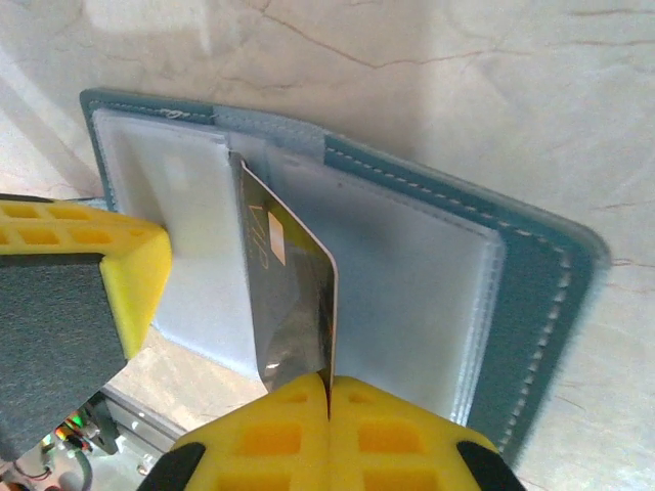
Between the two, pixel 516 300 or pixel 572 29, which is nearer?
pixel 572 29

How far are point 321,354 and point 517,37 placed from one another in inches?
3.15

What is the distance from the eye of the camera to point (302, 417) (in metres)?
0.071

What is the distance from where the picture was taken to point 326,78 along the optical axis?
93 mm

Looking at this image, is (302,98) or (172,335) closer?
(302,98)

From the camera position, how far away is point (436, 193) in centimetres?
9.1

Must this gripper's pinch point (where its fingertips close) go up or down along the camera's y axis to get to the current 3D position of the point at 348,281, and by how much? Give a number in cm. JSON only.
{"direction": "up", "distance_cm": 2.5}

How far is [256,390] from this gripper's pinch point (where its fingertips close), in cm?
9.2

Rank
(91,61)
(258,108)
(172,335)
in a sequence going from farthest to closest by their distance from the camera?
(172,335) > (91,61) > (258,108)

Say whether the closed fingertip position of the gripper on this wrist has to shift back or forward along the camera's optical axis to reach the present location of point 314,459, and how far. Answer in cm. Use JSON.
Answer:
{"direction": "back", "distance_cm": 3.4}

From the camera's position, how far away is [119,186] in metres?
0.143

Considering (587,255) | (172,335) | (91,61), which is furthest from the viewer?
(172,335)

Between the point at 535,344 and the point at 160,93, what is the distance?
0.125 m

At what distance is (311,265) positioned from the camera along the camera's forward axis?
0.309 feet

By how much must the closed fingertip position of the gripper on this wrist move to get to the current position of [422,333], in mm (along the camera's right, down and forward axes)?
(26, -11, 17)

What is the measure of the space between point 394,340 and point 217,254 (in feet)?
0.212

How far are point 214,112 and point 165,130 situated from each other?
2.0cm

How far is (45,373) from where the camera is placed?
9.8 cm

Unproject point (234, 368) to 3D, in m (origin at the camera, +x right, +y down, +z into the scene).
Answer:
(-0.037, 0.052, 0.170)

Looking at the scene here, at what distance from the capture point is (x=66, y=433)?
0.346 metres

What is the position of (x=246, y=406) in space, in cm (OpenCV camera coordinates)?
(-1.4, 3.0, 7.5)

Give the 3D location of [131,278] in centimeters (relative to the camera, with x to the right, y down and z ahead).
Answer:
(-5.2, 0.9, 11.0)

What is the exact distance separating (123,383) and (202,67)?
220 mm

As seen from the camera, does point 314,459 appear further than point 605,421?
No

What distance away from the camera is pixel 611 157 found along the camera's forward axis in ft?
0.238

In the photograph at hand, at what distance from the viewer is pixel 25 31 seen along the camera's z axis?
139 millimetres

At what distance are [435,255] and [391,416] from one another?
42 mm
